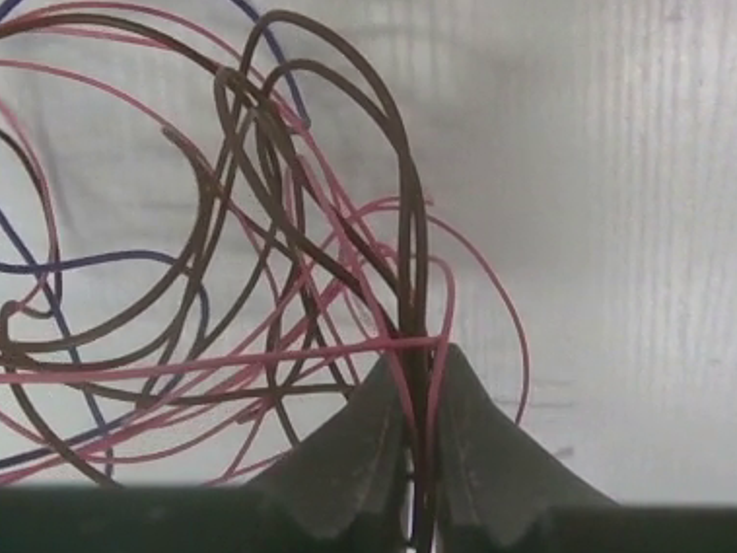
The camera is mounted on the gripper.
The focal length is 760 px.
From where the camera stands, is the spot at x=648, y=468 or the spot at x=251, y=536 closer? spot at x=251, y=536
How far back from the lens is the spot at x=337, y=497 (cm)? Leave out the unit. 7.7
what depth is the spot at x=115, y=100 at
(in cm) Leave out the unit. 19.9
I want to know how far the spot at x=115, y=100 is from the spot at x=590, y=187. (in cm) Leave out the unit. 12.2
